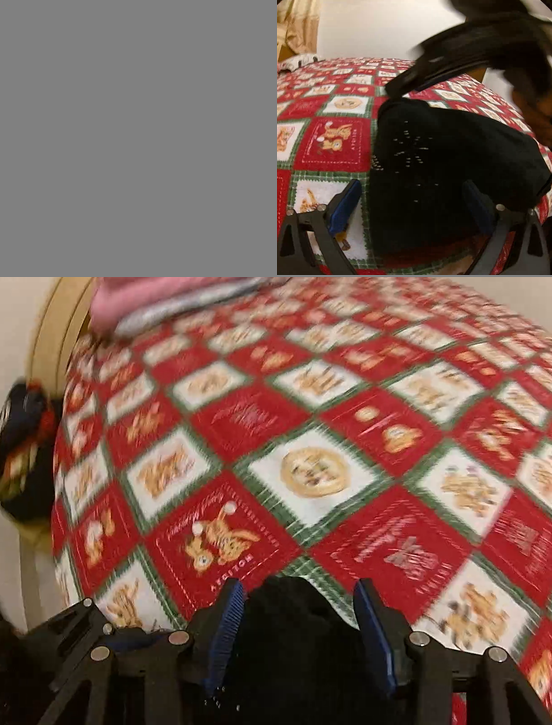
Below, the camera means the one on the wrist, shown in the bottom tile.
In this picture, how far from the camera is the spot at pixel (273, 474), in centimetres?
Approx. 20.7 cm.
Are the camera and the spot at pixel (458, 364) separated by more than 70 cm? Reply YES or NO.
NO.
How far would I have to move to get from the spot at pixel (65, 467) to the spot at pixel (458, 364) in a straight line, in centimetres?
Approx. 52.7 cm.
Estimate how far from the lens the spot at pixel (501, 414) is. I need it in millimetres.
Approx. 219 mm.
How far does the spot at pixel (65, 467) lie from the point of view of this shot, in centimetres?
Approx. 27.9 cm.
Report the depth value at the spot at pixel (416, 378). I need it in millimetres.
Approx. 256 mm.
